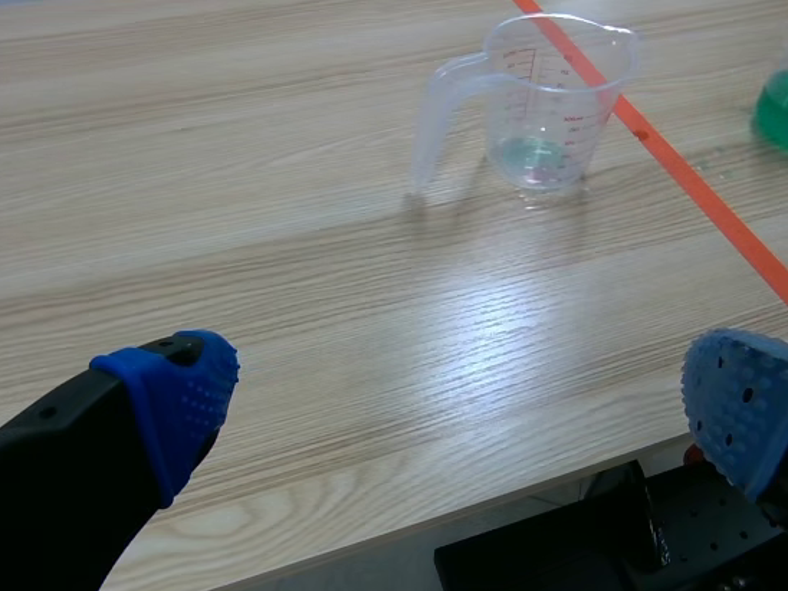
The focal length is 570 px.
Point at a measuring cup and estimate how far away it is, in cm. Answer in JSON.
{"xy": [547, 114], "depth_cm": 33.6}
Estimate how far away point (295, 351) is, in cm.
31.7
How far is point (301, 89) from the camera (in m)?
0.464
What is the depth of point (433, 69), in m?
0.486
